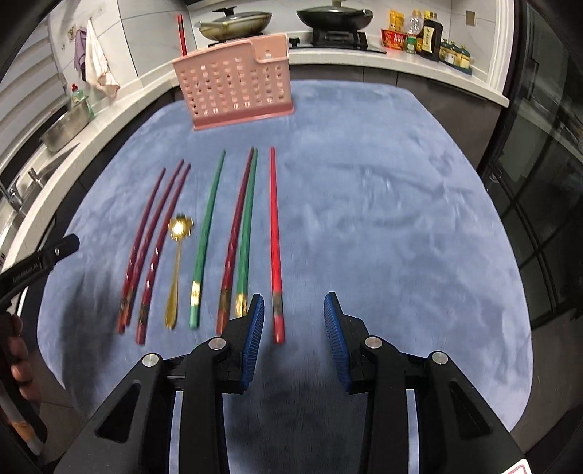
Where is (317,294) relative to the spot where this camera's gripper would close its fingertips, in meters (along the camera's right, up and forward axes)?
(0.018, -0.002, 0.045)

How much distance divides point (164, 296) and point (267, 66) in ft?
1.107

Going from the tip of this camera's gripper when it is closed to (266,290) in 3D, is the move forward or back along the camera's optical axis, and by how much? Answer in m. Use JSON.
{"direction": "forward", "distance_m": 0.051}

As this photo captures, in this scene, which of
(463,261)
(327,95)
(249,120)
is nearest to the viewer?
(463,261)

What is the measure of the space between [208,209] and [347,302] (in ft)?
0.556

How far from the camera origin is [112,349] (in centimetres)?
15.5

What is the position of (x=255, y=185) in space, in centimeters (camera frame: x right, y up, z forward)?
(-4.2, 6.7, 24.7)

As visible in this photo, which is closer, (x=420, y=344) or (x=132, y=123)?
(x=420, y=344)

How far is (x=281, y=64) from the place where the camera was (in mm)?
262

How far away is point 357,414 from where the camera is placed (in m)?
0.121

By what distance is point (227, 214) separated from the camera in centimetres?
22.8

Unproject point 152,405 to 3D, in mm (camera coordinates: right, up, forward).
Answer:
(-42, -48, 45)

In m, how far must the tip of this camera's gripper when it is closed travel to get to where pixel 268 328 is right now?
0.048

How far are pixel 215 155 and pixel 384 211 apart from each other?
0.235 meters

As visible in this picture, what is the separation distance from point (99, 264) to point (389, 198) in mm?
358

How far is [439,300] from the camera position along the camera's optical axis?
15.8cm

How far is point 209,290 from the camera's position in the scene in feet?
0.605

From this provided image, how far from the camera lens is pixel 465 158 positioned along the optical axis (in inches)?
10.30

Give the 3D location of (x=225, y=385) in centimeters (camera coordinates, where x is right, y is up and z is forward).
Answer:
(-2.3, -4.9, 6.5)

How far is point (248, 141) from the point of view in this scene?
0.988 feet

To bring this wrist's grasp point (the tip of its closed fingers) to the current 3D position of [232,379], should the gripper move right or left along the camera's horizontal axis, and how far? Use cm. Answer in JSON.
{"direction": "left", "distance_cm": 2.2}

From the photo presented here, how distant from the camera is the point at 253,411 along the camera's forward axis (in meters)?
0.128

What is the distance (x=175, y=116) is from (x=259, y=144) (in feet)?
1.012

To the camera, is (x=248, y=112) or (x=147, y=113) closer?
(x=248, y=112)

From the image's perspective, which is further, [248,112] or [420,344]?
[248,112]

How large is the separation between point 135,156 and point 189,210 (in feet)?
0.842

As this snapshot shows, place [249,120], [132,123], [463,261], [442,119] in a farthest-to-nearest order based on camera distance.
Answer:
[442,119] > [132,123] > [249,120] > [463,261]
